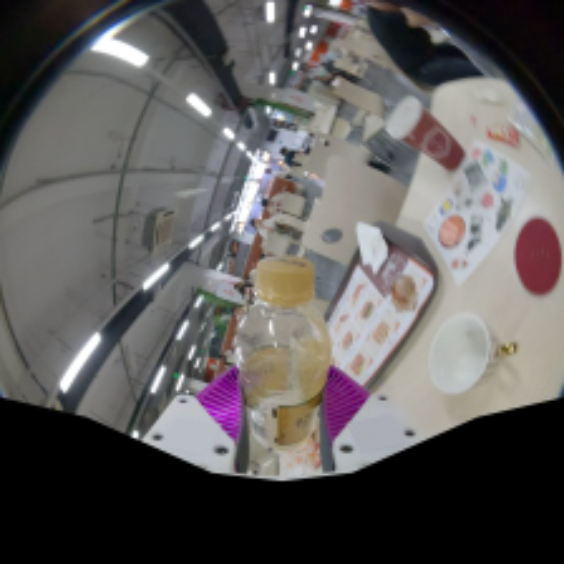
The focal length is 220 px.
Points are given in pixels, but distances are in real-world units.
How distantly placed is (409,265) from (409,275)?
0.02 meters

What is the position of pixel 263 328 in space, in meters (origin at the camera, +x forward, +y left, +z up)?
(0.097, 0.009, -0.021)

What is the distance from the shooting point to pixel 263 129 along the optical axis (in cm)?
616.1

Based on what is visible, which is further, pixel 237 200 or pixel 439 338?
pixel 237 200

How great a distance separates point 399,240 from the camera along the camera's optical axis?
14.16 inches

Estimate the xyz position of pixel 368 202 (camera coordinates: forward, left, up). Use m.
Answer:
(0.659, -0.283, 0.259)

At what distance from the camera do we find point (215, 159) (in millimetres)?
5813

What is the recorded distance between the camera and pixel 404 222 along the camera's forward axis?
1.293 feet

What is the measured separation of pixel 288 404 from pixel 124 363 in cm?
509.2

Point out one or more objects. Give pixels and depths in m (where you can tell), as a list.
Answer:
- white round bowl [462, 356]: 0.172 m
- dark red round disc [537, 250]
- printed menu card [378, 308]: 0.399 m
- pale tabletop [492, 283]

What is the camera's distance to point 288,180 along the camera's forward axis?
5751 mm

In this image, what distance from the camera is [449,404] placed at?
173 mm

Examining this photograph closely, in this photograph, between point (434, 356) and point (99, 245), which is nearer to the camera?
point (434, 356)

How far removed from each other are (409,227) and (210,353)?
809.0cm

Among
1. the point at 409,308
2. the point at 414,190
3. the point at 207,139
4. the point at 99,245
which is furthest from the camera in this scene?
the point at 207,139

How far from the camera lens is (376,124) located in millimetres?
1321

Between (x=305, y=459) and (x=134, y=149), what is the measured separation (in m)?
4.15

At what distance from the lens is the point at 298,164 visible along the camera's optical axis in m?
4.19
